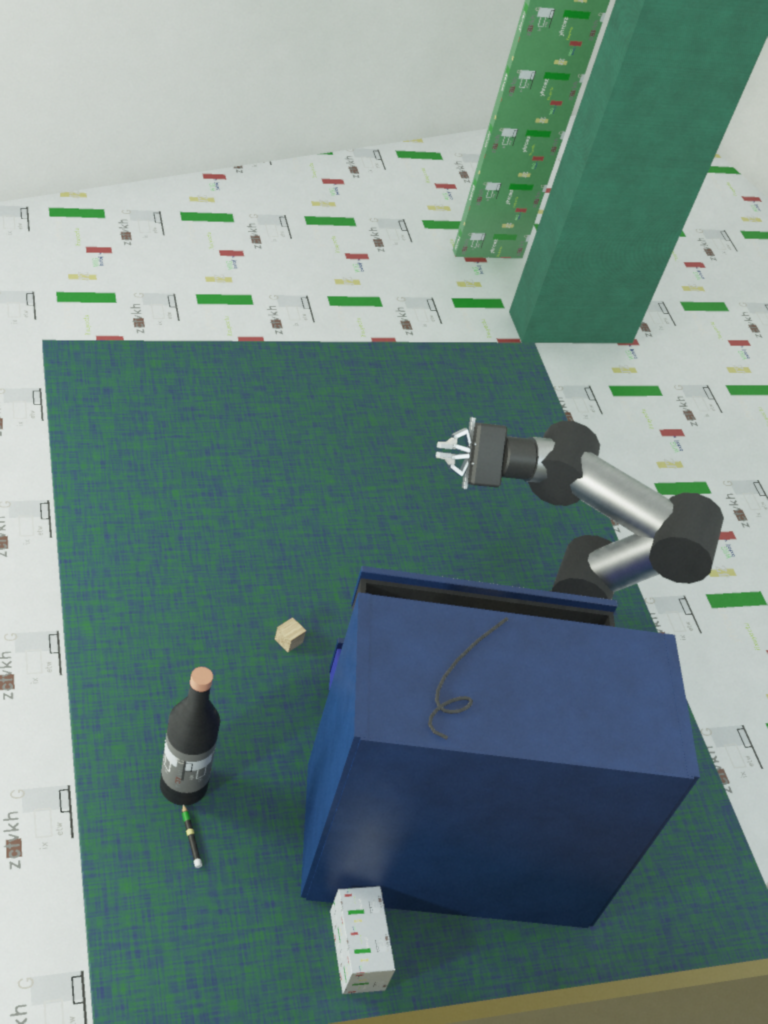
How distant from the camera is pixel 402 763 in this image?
5.608ft

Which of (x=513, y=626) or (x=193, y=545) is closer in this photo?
(x=513, y=626)

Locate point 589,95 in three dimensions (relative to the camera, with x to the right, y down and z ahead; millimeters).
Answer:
(547, -1109, 3504)

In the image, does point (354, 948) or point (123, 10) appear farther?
point (123, 10)

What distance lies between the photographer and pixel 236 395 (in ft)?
8.875

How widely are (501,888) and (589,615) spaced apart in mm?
443

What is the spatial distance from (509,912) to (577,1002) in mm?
432

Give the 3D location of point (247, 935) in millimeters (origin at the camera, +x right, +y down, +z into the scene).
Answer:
(-201, 625, 1942)

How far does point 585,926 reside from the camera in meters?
2.054

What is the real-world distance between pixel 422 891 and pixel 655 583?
1652mm

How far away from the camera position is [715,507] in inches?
86.80

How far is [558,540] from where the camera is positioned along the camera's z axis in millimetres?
2610

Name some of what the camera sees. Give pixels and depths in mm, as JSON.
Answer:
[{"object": "box", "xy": [362, 940], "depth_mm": 1894}, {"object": "cube", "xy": [290, 634], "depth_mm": 2282}]

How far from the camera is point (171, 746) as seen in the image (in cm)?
196.0

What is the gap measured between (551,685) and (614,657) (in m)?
0.114

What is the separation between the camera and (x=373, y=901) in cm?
193.8

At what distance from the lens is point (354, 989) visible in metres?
1.905

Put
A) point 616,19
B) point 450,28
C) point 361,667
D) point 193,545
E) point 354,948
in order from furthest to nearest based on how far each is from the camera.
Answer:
1. point 450,28
2. point 616,19
3. point 193,545
4. point 354,948
5. point 361,667
